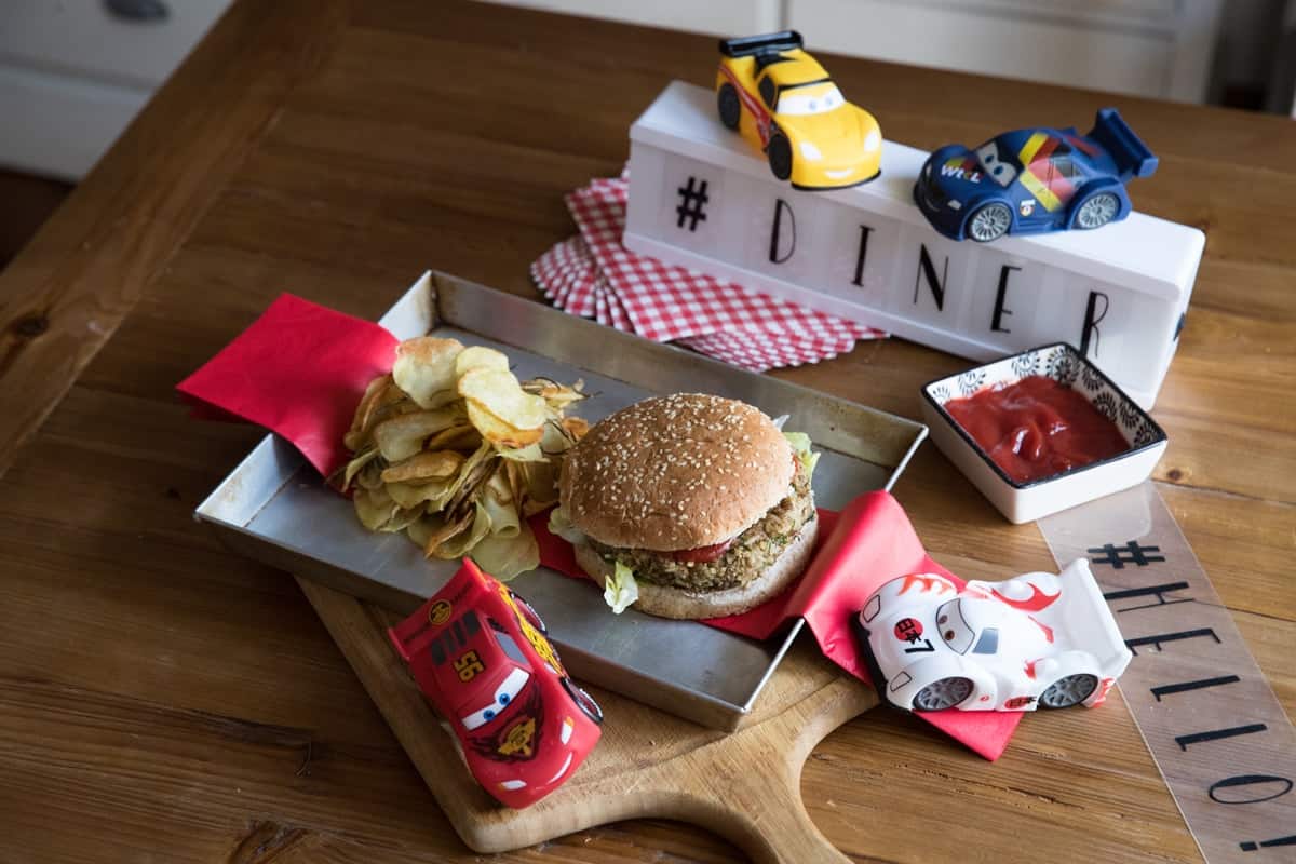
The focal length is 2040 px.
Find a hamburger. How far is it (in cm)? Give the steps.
Location: (689, 505)
Edges: (559, 500), (814, 513)
Apparent span = sqrt((814 - 559)**2 + (513 - 500)**2) = 255 px
Physical span ~ 10.8 cm
Depth = focal length * physical span / apparent span = 2040 * 10.8 / 255 = 86.4 cm
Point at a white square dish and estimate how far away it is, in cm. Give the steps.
Location: (1063, 482)
Edges: (922, 413), (1164, 450)
Apparent span = sqrt((1164 - 922)**2 + (450 - 413)**2) = 245 px
Physical span ~ 11.2 cm
Depth = focal length * physical span / apparent span = 2040 * 11.2 / 245 = 93.3 cm
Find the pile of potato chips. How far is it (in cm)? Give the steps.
Location: (459, 453)
Edges: (374, 380), (537, 548)
Apparent span = sqrt((537 - 374)**2 + (548 - 380)**2) = 234 px
Physical span ~ 10.4 cm
Depth = focal length * physical span / apparent span = 2040 * 10.4 / 234 = 90.7 cm
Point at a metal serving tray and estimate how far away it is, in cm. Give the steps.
Location: (568, 605)
Edges: (220, 486), (889, 486)
Apparent span = 889 - 220 = 669 px
Physical span ~ 30.0 cm
Depth = focal length * physical span / apparent span = 2040 * 30.0 / 669 = 91.5 cm
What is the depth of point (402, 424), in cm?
90.3
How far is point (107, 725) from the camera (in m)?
0.84
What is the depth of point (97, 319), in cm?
103.3
